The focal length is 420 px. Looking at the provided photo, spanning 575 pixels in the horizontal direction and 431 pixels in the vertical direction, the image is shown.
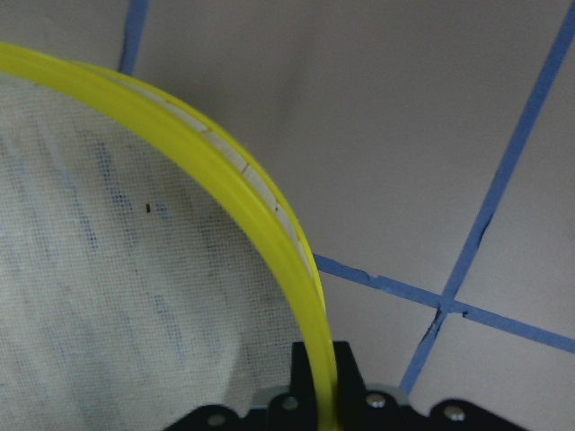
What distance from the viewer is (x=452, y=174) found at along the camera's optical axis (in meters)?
0.256

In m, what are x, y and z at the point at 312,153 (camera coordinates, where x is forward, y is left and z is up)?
(0.251, -0.012, 0.036)

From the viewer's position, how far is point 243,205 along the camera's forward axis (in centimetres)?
11.3

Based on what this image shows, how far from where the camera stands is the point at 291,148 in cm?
25.0

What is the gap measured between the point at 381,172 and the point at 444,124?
47 millimetres

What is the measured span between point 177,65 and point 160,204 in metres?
0.123

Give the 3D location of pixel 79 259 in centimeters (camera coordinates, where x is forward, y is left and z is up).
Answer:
(15.5, 8.0, -1.8)

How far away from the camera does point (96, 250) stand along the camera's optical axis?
0.154 meters

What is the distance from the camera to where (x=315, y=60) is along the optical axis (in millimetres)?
239

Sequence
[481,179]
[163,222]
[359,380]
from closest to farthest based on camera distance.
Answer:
[359,380] < [163,222] < [481,179]

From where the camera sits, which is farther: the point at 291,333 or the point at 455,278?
the point at 455,278

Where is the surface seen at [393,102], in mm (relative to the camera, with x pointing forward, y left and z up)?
(245, -60, 65)

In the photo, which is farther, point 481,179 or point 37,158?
point 481,179

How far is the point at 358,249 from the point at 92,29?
7.98 inches

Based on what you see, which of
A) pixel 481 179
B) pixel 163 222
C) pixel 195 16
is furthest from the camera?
pixel 481 179

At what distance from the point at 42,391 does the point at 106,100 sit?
0.132 meters

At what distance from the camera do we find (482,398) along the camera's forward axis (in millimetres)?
300

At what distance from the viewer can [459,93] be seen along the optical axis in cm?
24.5

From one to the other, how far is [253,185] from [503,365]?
26.3 cm

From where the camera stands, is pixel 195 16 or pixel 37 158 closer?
pixel 37 158

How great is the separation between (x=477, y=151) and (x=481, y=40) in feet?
0.208

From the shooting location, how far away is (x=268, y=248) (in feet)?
0.381

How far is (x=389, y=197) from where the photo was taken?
0.848 feet
